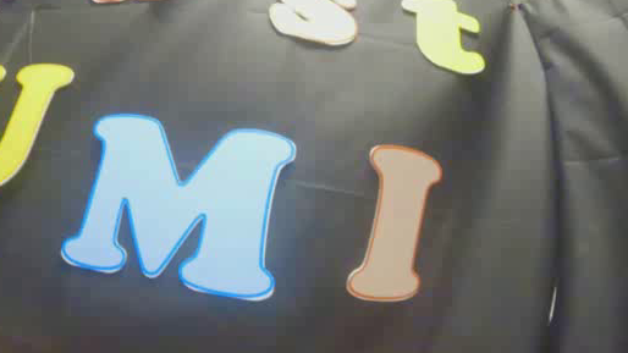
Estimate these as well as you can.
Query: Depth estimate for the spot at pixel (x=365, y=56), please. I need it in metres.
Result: That's 0.754 m.
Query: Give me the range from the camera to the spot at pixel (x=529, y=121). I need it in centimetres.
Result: About 79.3 cm.
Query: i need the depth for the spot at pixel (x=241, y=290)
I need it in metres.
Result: About 0.560 m.
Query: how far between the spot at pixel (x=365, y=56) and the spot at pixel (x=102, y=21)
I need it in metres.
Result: The distance is about 0.543 m.
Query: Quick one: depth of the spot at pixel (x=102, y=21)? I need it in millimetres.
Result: Around 668 mm.
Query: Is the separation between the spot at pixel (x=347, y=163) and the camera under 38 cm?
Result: No
